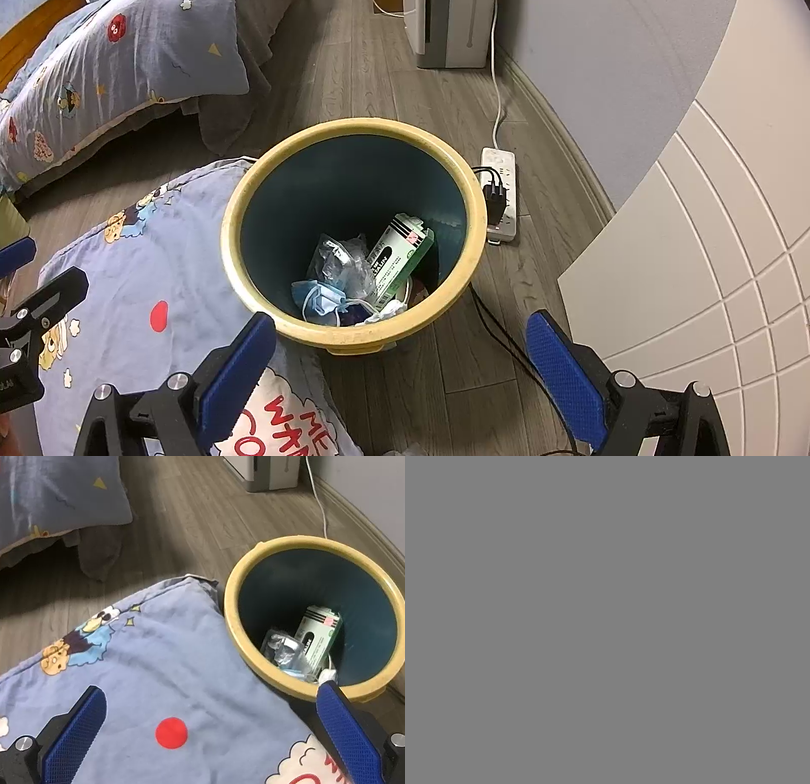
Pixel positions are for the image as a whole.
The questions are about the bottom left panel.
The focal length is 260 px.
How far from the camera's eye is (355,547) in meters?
0.734

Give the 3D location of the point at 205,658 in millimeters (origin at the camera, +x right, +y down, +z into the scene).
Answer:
(4, 46, 309)

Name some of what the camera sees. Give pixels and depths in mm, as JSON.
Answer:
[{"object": "blue cartoon-print bedspread", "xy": [135, 673], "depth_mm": 312}]

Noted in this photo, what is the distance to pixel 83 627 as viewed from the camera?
35.4 centimetres

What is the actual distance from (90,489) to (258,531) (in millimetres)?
530

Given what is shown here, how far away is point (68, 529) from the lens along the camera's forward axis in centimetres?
57.9

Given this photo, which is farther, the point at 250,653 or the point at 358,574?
the point at 358,574

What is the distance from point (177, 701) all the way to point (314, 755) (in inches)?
6.40

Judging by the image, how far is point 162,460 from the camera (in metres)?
1.269

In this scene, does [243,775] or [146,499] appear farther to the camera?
[146,499]

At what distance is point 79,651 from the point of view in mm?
333

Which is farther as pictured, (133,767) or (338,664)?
(338,664)

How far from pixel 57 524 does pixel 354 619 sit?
69.4 centimetres

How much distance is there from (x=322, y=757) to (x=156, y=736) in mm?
181

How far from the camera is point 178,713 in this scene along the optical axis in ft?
0.914

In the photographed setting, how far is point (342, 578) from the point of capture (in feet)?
1.279

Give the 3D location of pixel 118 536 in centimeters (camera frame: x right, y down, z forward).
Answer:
(-27.1, -26.5, 78.0)

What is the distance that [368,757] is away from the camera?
0.062 metres
